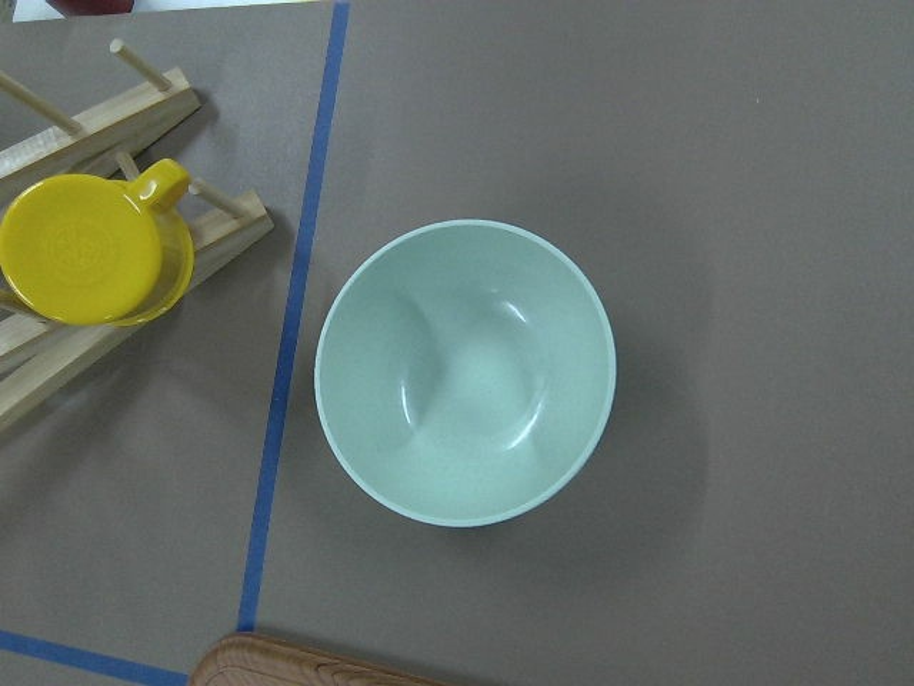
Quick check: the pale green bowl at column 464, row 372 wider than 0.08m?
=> Yes.
